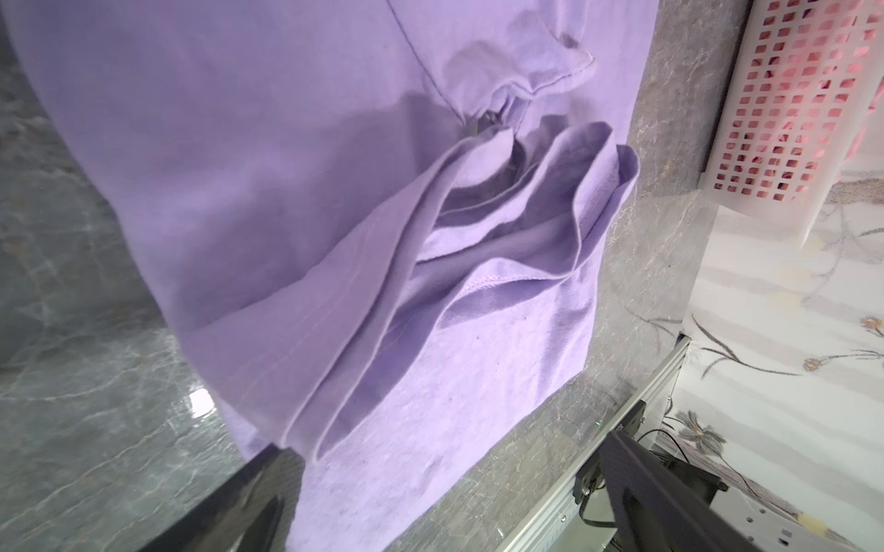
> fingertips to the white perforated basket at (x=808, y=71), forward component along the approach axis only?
roughly 26.1 centimetres
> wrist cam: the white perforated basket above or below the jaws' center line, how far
up by 11.4 centimetres
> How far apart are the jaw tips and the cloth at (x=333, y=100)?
roughly 11.0 centimetres
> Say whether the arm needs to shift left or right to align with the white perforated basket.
right
